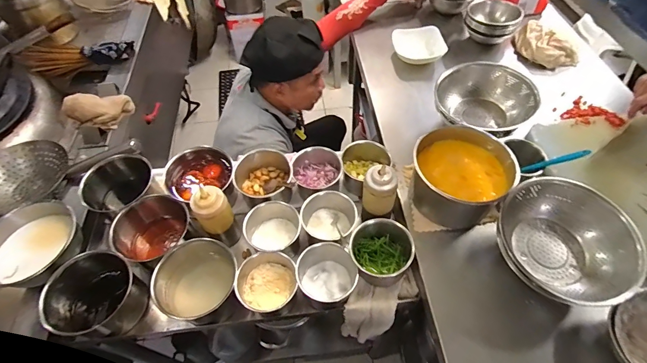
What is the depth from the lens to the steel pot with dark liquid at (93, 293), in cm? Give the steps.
Edge pixels: (40, 294), (149, 293)
Real span across the view ≈ 21.5 cm
Apparent span = sqrt((149 - 40)^2 + (294 - 293)^2) = 109 px
Focal length ≈ 350 px
Depth = focal length * real span / apparent span = 350 * 21.5 / 109 = 69.0 cm
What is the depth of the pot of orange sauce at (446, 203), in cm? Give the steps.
Edge pixels: (412, 176), (520, 176)
Real span across the view ≈ 22.9 cm
Apparent span = 520 - 412 = 108 px
Depth = focal length * real span / apparent span = 350 * 22.9 / 108 = 74.2 cm
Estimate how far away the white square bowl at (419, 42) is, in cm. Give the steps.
Edge pixels: (392, 45), (447, 45)
Real span across the view ≈ 16.8 cm
Apparent span = 447 - 392 = 55 px
Depth = focal length * real span / apparent span = 350 * 16.8 / 55 = 106.9 cm
